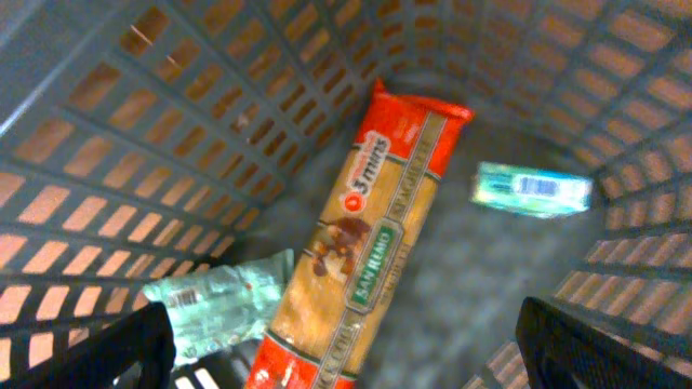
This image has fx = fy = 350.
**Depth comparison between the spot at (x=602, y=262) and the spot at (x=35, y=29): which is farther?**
the spot at (x=602, y=262)

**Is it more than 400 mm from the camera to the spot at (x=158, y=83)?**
no

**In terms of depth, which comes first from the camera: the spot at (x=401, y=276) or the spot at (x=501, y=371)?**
the spot at (x=501, y=371)

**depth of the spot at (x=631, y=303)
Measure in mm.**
183 mm

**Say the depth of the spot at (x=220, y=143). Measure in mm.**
251 mm

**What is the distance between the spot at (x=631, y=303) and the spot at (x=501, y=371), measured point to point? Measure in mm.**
104 mm

